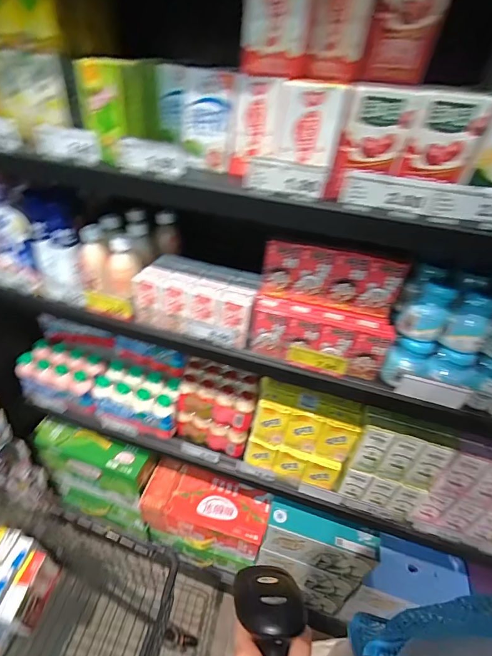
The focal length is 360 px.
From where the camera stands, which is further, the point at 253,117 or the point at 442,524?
the point at 442,524

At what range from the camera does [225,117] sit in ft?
1.612

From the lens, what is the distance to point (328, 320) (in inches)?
21.69

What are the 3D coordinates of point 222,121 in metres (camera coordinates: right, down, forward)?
(-0.034, -0.261, 0.495)

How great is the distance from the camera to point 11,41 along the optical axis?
517mm

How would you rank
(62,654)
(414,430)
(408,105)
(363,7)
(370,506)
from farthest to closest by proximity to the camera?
(62,654)
(370,506)
(414,430)
(363,7)
(408,105)

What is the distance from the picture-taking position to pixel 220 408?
77.3 cm

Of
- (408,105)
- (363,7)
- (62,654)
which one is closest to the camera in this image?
(408,105)

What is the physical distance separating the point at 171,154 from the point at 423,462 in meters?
0.653

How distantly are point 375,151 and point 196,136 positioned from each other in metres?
0.231

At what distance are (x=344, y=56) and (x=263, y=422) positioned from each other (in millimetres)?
578

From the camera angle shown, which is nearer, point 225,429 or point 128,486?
point 225,429

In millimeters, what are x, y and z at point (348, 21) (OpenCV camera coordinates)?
(113, -343, 466)

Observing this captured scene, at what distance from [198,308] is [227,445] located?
39.2 centimetres

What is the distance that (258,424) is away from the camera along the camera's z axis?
28.80 inches

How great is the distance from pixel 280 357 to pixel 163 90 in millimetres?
426

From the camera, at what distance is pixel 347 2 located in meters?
0.464

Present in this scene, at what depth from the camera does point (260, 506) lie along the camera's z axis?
0.956m

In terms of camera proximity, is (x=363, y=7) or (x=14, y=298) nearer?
(x=363, y=7)

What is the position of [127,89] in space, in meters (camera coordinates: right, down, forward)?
(-0.153, -0.296, 0.480)

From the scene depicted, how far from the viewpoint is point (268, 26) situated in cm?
44.0

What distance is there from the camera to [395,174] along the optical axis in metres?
0.439

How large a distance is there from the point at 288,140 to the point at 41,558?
3.127ft
